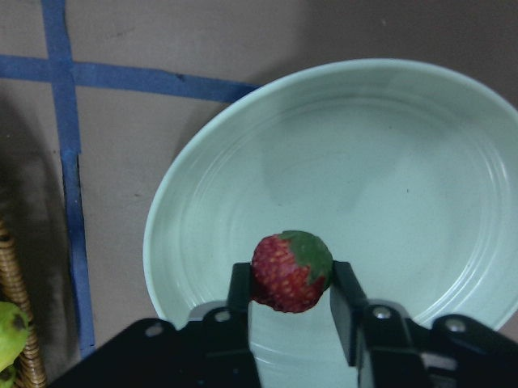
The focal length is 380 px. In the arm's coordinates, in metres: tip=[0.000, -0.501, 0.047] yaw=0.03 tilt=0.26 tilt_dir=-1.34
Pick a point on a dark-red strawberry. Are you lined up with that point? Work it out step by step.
Dark-red strawberry: at (292, 262)
Spot straight below the gripper: (292, 284)
Error right in the image ≈ -0.001 m
Error up in the image ≈ 0.020 m
Image right, in the arm's axes = (cos(yaw), sin(yaw)) = (cos(0.03), sin(0.03)) = (1.000, 0.030)
Image up, in the arm's axes = (-sin(yaw), cos(yaw)) = (-0.030, 1.000)
Move = error right × image right + error up × image up = -0.001 × (1.000, 0.030) + 0.020 × (-0.030, 1.000) = (-0.002, 0.020) m
Goal = tip + move = (0.000, -0.501) + (-0.002, 0.020) = (-0.002, -0.481) m
Length of the move = √((-0.002)² + 0.020²) = 0.02010 m
Lined up (within 0.02 m)? 0.02010 ≥ 0.02, so no
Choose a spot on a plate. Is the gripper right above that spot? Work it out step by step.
Plate: at (385, 158)
Spot straight below the gripper: (292, 284)
Error right in the image ≈ 0.048 m
Error up in the image ≈ 0.040 m
Image right, in the arm's axes = (cos(yaw), sin(yaw)) = (cos(0.03), sin(0.03)) = (1.000, 0.030)
Image up, in the arm's axes = (-sin(yaw), cos(yaw)) = (-0.030, 1.000)
Move = error right × image right + error up × image up = 0.048 × (1.000, 0.030) + 0.040 × (-0.030, 1.000) = (0.047, 0.041) m
Goal = tip + move = (0.000, -0.501) + (0.047, 0.041) = (0.047, -0.460) m
Length of the move = √(0.047² + 0.041²) = 0.062 m
Lined up (within 0.02 m)? 0.062 ≥ 0.02, so no
